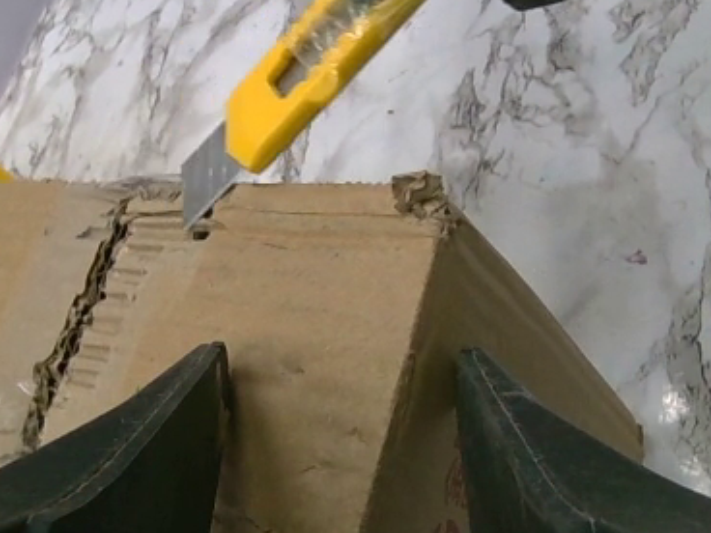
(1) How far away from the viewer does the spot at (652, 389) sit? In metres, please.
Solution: Approximately 0.292 m.
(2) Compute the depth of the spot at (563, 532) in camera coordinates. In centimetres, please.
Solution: Approximately 6.5 cm.
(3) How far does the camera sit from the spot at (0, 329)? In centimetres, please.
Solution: Approximately 20.2 cm.
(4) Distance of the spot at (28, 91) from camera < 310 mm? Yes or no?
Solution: No.
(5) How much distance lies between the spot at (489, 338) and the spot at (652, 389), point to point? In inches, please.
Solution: Approximately 6.3 in.
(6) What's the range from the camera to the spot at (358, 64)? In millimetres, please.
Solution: Approximately 163 mm.
